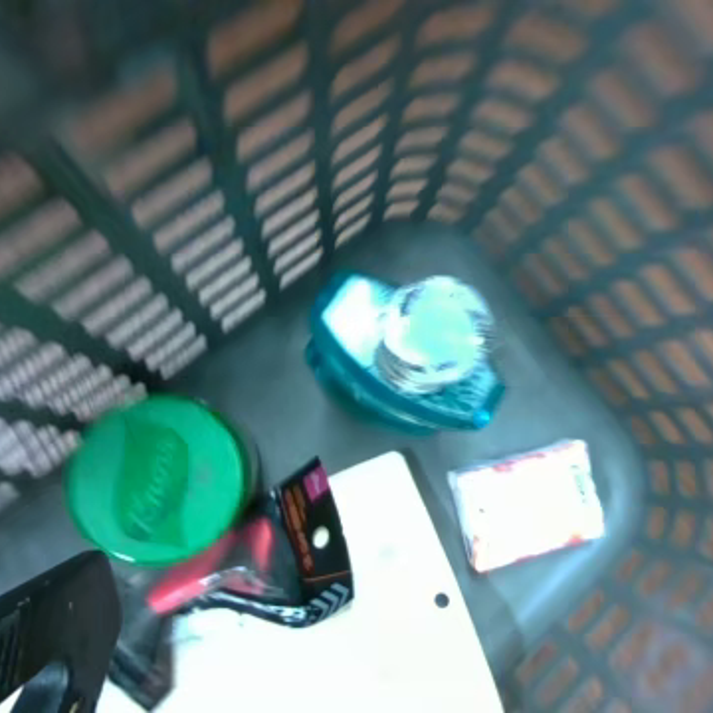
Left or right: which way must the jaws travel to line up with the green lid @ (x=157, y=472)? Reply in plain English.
Confirmed: left.
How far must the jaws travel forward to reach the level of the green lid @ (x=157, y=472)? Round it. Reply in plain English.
The green lid @ (x=157, y=472) is 5 in ahead.
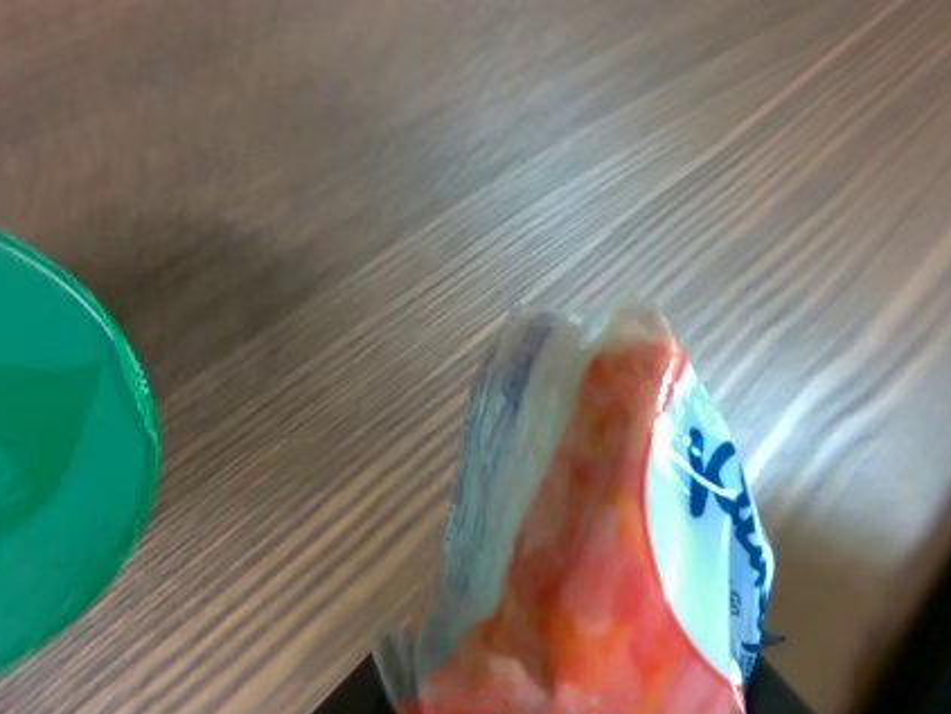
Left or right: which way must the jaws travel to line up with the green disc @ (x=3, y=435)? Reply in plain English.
Confirmed: left.
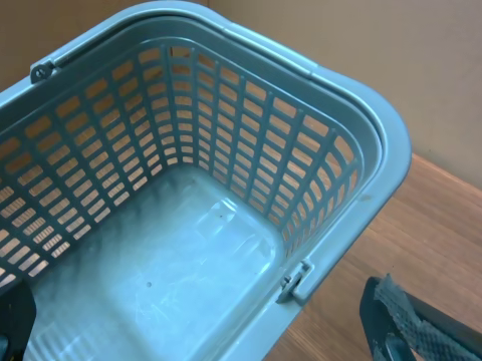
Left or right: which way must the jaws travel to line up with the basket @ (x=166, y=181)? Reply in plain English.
Confirmed: left.
